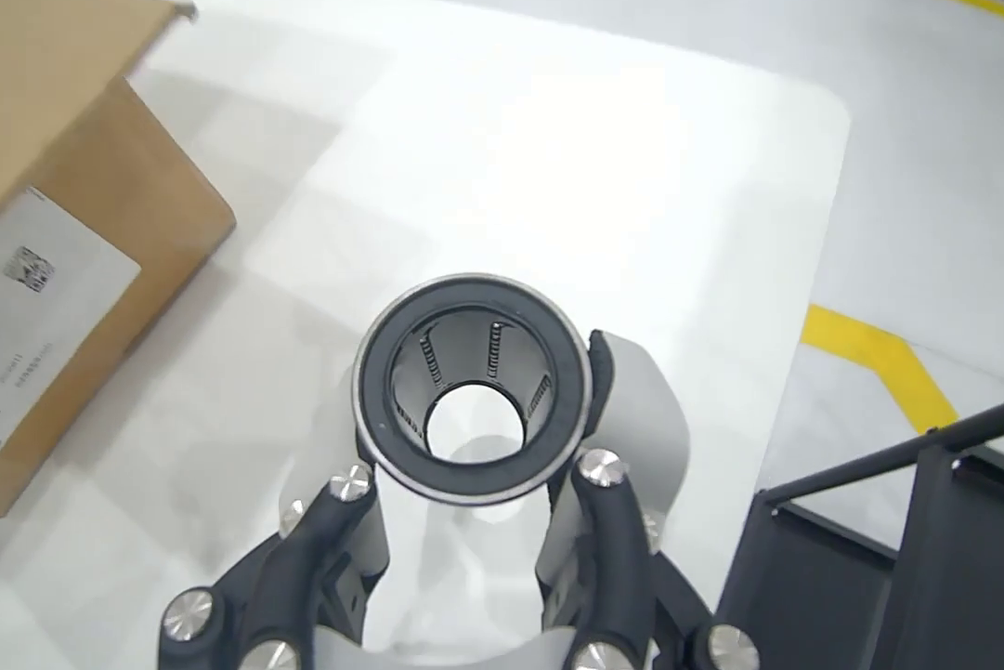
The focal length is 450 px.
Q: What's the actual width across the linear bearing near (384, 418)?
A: 5.1 cm
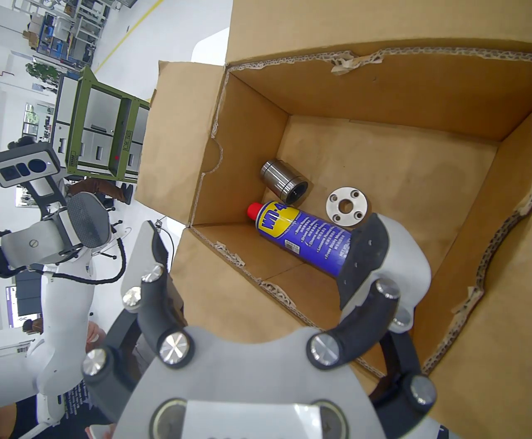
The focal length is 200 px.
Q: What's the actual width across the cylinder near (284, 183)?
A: 5.0 cm
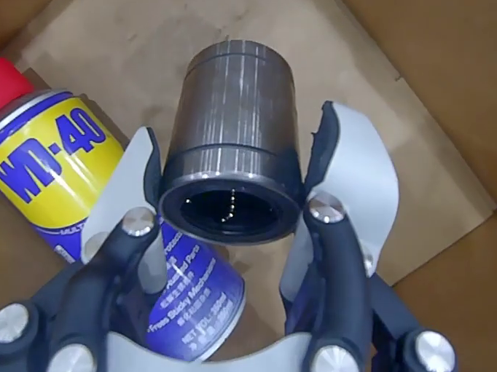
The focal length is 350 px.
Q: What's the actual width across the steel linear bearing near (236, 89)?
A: 4.1 cm
